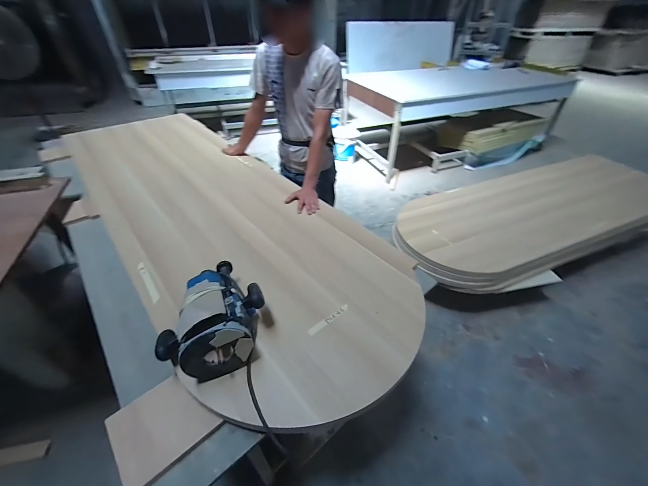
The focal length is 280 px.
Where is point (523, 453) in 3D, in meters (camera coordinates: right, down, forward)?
(0.889, 0.936, 1.257)

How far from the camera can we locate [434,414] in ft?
4.493

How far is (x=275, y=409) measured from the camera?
0.638 meters

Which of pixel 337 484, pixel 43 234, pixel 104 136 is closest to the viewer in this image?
pixel 337 484

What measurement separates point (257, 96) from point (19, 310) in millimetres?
1448

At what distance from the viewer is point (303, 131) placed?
138.8cm

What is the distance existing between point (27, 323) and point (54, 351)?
0.771 ft

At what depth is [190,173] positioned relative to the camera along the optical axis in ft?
5.083

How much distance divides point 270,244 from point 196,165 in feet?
2.938

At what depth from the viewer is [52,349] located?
4.493 feet

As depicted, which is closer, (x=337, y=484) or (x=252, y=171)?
(x=337, y=484)

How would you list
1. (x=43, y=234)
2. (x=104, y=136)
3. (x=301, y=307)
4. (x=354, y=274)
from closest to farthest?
(x=301, y=307)
(x=354, y=274)
(x=43, y=234)
(x=104, y=136)

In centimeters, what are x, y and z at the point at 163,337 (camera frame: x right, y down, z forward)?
(-40.4, 23.6, 70.8)

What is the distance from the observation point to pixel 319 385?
68.8cm

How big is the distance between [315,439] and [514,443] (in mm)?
921

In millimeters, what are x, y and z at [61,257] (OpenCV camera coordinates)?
(-1769, 99, 1899)

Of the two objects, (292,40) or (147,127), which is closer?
(292,40)

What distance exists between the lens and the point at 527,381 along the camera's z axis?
5.064ft

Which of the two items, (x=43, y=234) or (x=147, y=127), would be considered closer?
(x=43, y=234)

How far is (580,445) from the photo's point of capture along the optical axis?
4.205ft

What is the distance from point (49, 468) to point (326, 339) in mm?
1587

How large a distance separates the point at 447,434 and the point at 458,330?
63.6 centimetres

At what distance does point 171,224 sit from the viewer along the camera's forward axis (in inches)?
45.89
